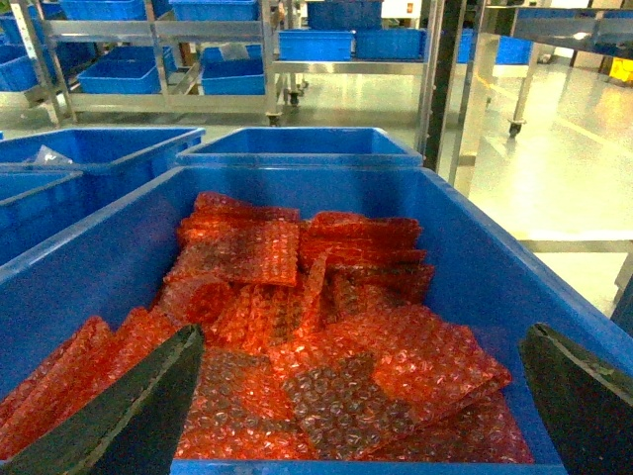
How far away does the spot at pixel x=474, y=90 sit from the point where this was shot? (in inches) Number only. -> 29.0
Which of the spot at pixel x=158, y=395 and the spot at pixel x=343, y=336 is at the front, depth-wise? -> spot at pixel x=158, y=395
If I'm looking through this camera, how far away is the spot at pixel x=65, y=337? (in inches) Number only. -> 11.2
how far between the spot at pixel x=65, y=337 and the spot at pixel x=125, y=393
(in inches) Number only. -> 10.3
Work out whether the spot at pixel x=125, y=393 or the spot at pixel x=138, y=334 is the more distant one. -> spot at pixel x=138, y=334
